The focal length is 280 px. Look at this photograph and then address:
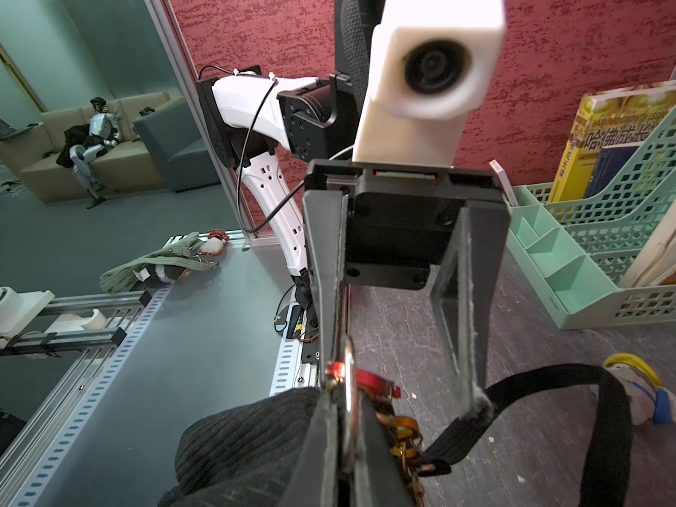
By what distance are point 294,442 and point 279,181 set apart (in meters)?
0.405

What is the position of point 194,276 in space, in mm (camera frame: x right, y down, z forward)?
(-386, 57, 770)

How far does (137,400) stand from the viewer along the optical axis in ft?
1.760

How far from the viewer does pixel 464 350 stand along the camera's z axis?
0.105 meters

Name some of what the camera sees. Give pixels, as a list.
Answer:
- strap [607,417]

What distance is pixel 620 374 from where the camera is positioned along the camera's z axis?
15.27 inches

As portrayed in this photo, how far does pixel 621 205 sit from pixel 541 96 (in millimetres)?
287

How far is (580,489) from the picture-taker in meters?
0.353

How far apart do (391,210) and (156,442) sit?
561mm

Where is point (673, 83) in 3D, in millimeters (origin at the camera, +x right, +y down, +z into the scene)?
(632, -299, 521)

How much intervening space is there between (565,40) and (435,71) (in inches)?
27.78

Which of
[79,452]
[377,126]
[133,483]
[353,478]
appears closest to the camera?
[353,478]

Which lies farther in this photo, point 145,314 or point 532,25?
point 145,314

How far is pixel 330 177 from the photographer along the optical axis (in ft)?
0.485

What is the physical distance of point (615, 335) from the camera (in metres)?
0.483

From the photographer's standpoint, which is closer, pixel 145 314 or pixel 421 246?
pixel 421 246

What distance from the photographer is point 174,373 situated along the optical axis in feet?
1.857

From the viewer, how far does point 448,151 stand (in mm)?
136
